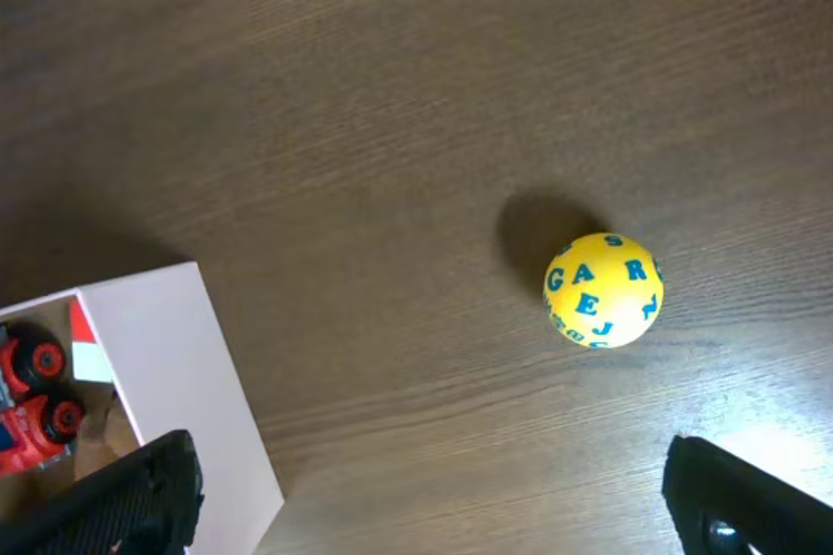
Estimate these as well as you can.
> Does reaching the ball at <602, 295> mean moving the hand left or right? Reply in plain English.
Going by the photo, right.
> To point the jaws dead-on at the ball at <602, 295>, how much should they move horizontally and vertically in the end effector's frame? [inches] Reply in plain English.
Go 3.3 inches to the right and 1.8 inches down.
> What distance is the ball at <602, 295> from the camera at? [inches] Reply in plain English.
Close to 10.3 inches.
